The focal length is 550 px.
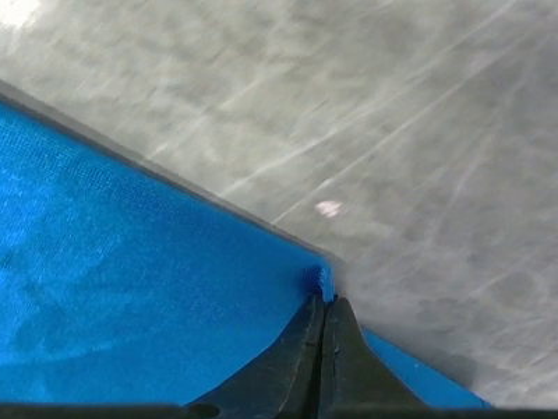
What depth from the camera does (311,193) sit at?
0.432 feet

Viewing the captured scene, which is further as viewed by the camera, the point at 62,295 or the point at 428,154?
the point at 62,295

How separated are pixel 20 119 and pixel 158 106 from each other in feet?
0.09

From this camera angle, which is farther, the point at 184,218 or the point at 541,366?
the point at 541,366

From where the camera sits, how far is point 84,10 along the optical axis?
0.365 feet

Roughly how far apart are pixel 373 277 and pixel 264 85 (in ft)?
0.19

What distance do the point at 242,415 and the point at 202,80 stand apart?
0.07 meters

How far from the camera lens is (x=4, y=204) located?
0.13 m

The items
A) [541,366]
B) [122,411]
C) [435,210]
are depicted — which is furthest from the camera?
[541,366]

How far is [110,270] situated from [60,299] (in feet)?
0.06

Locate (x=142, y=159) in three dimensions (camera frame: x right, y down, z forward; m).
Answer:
(-0.030, -0.011, 0.127)

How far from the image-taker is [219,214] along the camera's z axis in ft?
0.44

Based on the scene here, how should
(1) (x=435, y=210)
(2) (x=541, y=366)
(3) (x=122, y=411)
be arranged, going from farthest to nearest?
(2) (x=541, y=366) > (1) (x=435, y=210) > (3) (x=122, y=411)

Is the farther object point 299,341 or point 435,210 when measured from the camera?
point 435,210

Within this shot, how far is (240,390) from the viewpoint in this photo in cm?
8.4

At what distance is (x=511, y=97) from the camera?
118mm

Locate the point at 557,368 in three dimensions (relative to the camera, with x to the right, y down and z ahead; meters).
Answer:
(0.089, 0.051, 0.164)

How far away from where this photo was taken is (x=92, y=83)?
118mm

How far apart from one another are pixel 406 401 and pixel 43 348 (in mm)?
116

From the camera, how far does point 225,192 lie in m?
0.13

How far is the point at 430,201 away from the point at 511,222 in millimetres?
23

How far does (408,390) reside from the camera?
8.2cm

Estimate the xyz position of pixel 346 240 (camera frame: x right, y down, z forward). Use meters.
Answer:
(0.017, 0.008, 0.138)
